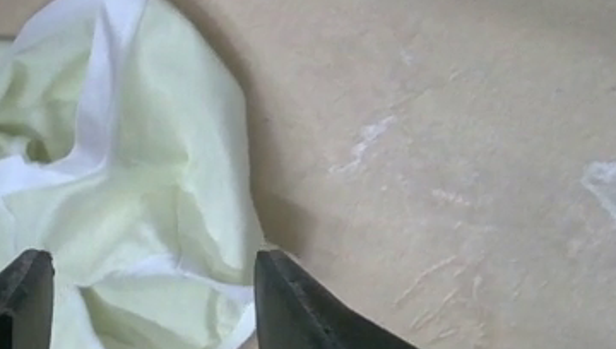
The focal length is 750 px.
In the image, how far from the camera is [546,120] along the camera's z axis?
247 millimetres

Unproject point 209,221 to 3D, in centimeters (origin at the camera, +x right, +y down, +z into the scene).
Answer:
(-3.7, 1.7, 27.3)

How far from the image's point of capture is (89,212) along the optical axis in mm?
286

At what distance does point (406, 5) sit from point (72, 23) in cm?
11.9

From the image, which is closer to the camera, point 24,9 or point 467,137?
point 467,137

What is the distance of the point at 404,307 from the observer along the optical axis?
28.0 cm

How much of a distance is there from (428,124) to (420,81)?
1.5 cm

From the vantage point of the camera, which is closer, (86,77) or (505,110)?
(505,110)

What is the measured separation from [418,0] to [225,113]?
7.2cm

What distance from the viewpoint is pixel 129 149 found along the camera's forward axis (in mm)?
274

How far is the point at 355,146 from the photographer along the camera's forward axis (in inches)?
10.40

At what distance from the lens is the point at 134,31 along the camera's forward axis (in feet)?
0.83

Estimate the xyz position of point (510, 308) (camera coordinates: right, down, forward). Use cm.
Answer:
(6.7, 4.6, 27.1)

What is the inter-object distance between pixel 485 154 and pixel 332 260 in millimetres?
66

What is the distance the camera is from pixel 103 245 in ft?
0.94

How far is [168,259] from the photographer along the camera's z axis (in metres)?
0.28

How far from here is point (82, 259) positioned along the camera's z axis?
290mm

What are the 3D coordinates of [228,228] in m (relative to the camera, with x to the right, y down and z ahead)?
(-0.030, 0.019, 0.269)

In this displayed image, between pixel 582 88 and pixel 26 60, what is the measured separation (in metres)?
0.19

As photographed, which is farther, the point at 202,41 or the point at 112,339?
the point at 112,339

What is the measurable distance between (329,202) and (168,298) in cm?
8.3

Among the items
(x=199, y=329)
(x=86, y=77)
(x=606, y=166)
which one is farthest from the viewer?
(x=199, y=329)

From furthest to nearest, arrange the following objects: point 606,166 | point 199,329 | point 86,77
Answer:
point 199,329, point 86,77, point 606,166
